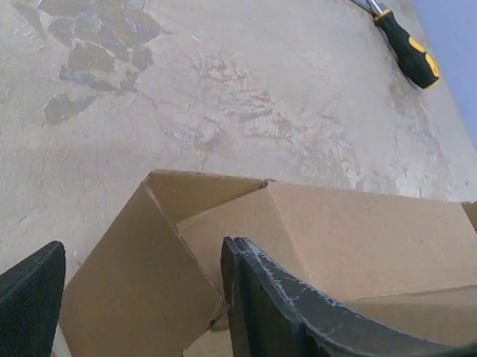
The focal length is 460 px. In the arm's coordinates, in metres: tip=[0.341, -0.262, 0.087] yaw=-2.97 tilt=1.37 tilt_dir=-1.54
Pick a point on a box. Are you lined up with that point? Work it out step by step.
Box: pixel (411, 257)
Spot straight below the gripper: (150, 244)
Error right in the picture ≈ 0.136 m
Error up in the picture ≈ 0.015 m, after correcting for the viewing angle (in raw pixels, the point is below the landing spot)
Picture right, in the arm's axes = (cos(yaw), sin(yaw)) = (cos(-2.97), sin(-2.97)) = (-0.985, -0.171)
Picture up, in the arm's axes = (-sin(yaw), cos(yaw)) = (0.171, -0.985)
Move = error right * picture right + error up * picture up = 0.136 * (-0.985, -0.171) + 0.015 * (0.171, -0.985) = (-0.131, -0.038) m
New position = tip + move = (0.341, -0.262) + (-0.131, -0.038) = (0.210, -0.300) m
Length of the move = sqrt((-0.131)^2 + (-0.038)^2) = 0.136 m
Lined up (within 0.02 m)? 0.136 >= 0.02, so no
